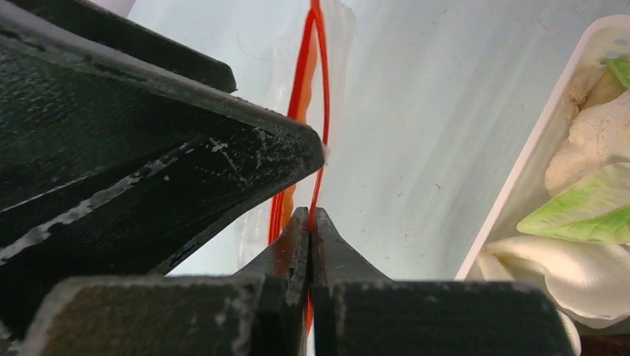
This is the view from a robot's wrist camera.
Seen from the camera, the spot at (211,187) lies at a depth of 8.9 centimeters.
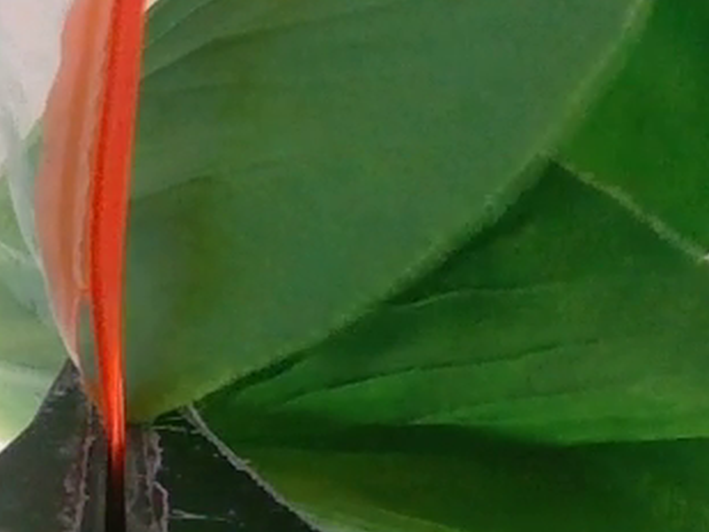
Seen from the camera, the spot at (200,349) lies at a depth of 10.5 centimeters.
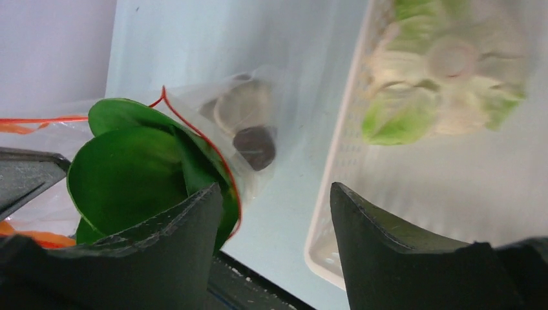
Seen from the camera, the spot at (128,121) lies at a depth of 16.7 centimeters.
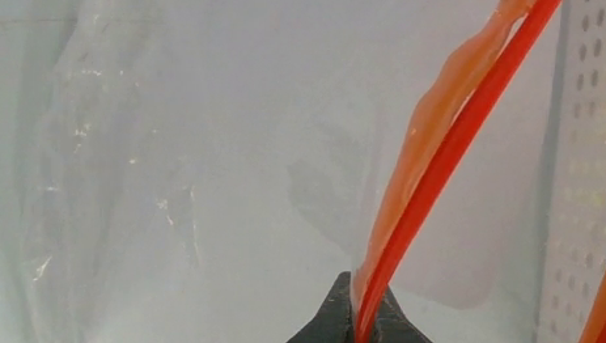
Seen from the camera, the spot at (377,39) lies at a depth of 30.3 centimeters.
